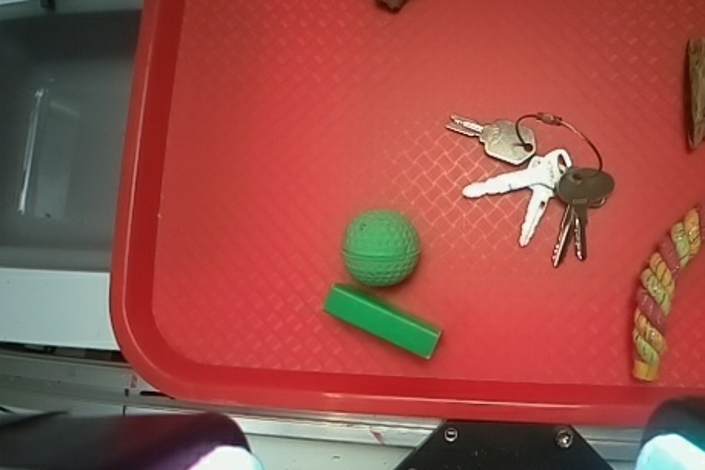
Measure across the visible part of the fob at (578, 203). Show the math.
Actual size ≈ 6.5 cm
Edge pixels: (554, 265), (592, 168)
Size in pixels = √((592 - 554)² + (265 - 168)²) = 104 px
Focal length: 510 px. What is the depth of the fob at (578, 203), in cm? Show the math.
Distance = focal length · actual size / size in pixels = 510 · 6.5 / 104 = 31.9 cm
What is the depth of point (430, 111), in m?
0.326
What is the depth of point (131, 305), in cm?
31.4
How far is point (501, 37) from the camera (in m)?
0.328
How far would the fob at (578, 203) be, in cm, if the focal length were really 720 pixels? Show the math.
Distance = focal length · actual size / size in pixels = 720 · 6.5 / 104 = 45.0 cm
